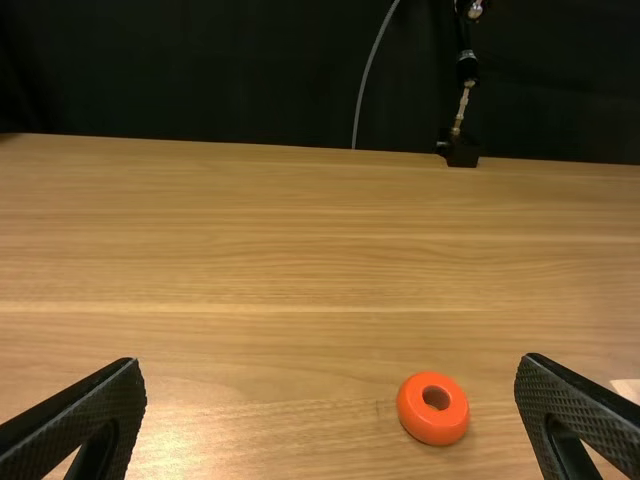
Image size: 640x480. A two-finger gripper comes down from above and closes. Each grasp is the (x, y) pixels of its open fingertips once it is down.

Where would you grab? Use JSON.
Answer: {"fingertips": [[381, 389], [482, 444]]}

